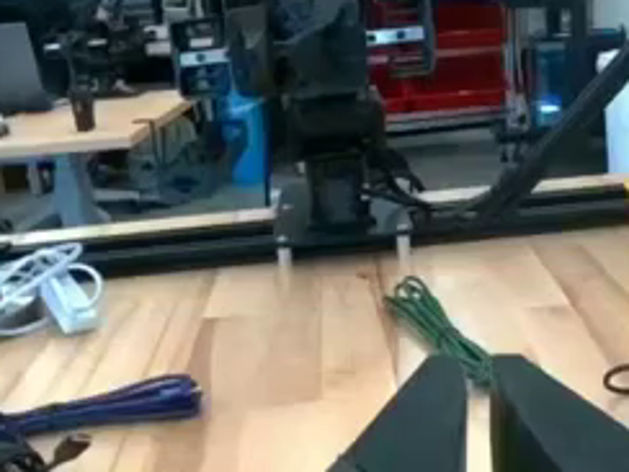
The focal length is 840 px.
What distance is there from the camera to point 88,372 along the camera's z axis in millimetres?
590

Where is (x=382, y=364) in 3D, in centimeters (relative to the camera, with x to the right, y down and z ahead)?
(4.6, 8.5, 54.7)

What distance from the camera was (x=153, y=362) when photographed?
0.595 meters

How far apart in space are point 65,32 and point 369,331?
2.130 m

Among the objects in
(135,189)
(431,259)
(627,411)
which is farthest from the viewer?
(135,189)

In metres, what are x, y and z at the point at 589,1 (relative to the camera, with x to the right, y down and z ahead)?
(1.166, -0.995, 3.447)

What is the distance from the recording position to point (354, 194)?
0.762 m

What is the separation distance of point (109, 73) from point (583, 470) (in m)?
2.526

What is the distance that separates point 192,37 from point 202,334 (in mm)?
222

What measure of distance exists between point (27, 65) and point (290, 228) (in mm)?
1778

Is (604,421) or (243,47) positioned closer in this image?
(604,421)

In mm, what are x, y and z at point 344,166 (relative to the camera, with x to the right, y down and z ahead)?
(29, -62, 754)

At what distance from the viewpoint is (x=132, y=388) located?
0.528 m

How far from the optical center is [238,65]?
586 millimetres

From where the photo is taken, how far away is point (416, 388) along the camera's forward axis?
0.301ft

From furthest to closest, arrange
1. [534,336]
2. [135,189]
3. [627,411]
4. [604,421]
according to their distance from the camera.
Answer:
[135,189] → [534,336] → [627,411] → [604,421]

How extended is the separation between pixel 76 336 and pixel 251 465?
25.2cm

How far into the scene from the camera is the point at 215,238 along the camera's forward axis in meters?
0.815

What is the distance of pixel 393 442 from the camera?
77 millimetres

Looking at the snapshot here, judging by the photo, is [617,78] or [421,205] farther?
[421,205]

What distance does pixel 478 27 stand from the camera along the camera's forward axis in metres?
3.717

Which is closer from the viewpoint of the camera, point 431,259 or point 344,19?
point 344,19

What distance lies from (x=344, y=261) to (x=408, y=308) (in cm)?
13.7
